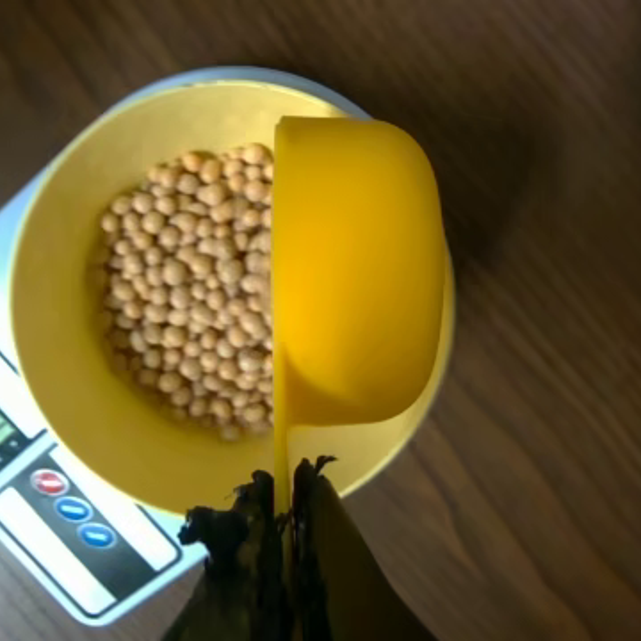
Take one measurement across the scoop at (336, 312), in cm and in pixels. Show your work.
Physical size ≈ 3.0 cm
Edges: (273, 312), (442, 312)
Size in the image = 442 - 273 = 169 px
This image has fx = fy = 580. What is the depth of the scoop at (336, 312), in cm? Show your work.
Distance = focal length × physical size / size in the image = 580 × 3.0 / 169 = 10.3 cm
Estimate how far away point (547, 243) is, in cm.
23.3
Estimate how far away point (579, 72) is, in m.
0.22
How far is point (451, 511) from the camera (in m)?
0.25
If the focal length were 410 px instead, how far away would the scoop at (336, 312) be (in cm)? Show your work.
Distance = focal length × physical size / size in the image = 410 × 3.0 / 169 = 7.3 cm
